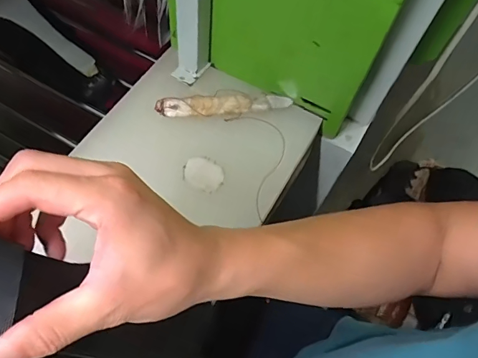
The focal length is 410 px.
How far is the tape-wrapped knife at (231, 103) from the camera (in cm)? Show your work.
Edge pixels: (154, 105), (292, 105)
True span across the line of sight ~ 17.6 cm
Span in pixels = 292 - 154 = 138 px
Depth = focal length * true span / span in pixels = 410 * 17.6 / 138 = 52.3 cm
